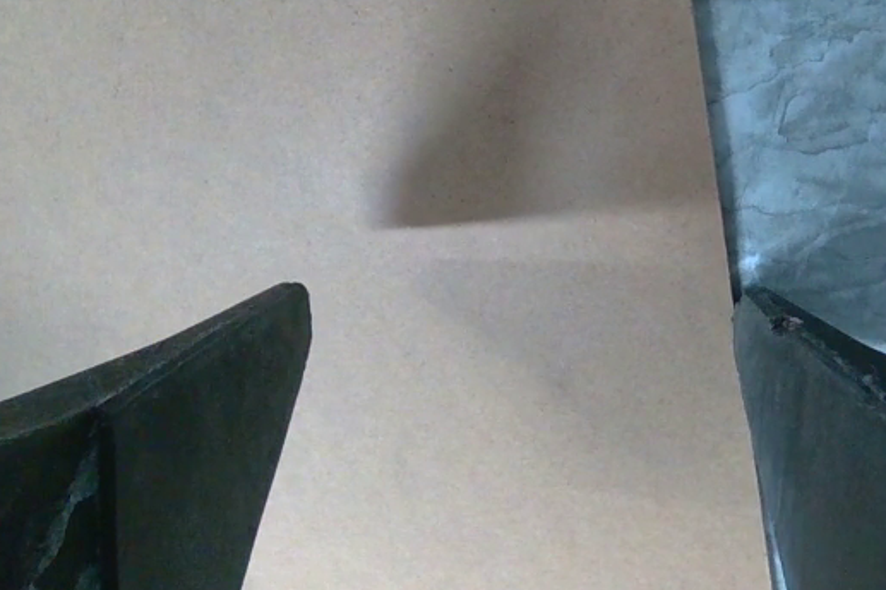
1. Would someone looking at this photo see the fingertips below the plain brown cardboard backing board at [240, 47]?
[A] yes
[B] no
A
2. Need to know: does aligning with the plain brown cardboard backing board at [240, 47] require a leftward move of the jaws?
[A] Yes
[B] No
A
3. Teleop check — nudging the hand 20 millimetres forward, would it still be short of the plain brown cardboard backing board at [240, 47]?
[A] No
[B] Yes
B
